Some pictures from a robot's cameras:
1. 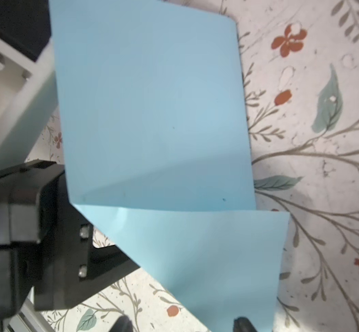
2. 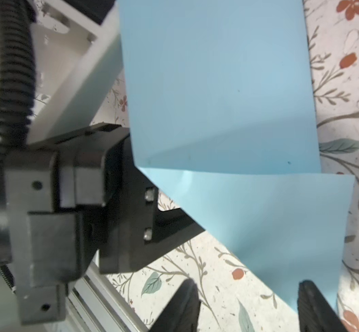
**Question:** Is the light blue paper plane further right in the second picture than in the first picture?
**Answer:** Yes.

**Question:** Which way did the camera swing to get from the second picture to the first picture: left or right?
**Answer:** Right.

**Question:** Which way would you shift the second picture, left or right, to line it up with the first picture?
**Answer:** Left.

